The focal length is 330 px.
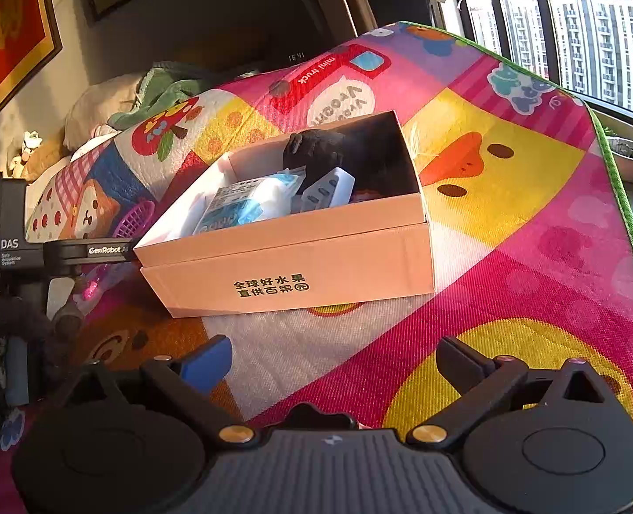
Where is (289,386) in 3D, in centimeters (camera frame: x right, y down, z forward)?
(-1.5, 7.1, 16.9)

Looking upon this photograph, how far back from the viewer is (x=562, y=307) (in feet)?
0.489

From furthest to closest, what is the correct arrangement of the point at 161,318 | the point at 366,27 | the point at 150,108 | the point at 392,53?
the point at 150,108, the point at 366,27, the point at 392,53, the point at 161,318

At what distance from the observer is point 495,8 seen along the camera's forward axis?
77.99 inches

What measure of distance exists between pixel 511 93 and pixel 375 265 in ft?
1.111

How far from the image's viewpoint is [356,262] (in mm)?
185

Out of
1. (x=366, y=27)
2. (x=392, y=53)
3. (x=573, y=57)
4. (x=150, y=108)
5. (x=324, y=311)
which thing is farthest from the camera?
(x=573, y=57)

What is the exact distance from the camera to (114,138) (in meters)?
0.494

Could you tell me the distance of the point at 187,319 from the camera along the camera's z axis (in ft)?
0.789

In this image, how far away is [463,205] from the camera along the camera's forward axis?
0.862 ft

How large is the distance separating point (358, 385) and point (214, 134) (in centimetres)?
37.7

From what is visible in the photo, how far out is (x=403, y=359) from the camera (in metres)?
0.163

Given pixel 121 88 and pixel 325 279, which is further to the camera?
pixel 121 88

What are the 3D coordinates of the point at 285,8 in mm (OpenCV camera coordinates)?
(-105, -769, 799)

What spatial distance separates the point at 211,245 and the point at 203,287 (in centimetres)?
3.6

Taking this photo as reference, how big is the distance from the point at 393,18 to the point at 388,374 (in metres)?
0.964

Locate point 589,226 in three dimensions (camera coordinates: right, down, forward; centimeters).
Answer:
(21.2, -2.5, 19.0)

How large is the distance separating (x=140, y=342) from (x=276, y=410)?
14.6 centimetres

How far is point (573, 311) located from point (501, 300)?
4.7 cm

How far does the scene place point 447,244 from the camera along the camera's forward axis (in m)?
0.227

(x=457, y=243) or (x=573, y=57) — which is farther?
(x=573, y=57)

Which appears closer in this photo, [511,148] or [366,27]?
[511,148]

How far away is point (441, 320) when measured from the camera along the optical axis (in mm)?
175
